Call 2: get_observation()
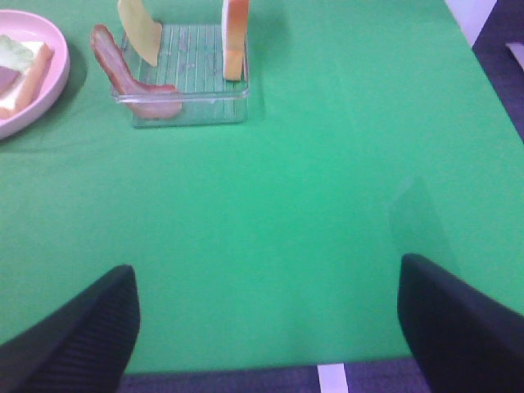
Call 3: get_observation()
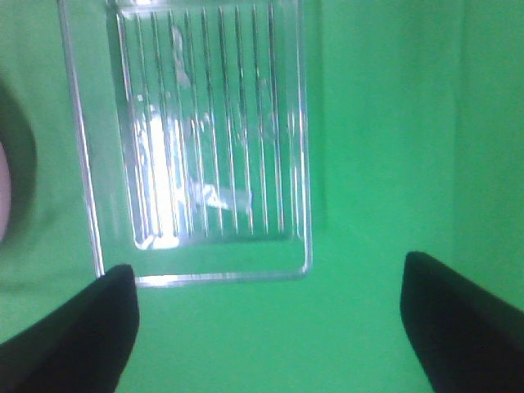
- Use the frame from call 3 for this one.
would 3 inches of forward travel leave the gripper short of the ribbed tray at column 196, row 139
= yes
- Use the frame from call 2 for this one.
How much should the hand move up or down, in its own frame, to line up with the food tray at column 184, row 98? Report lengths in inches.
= up: 0.2
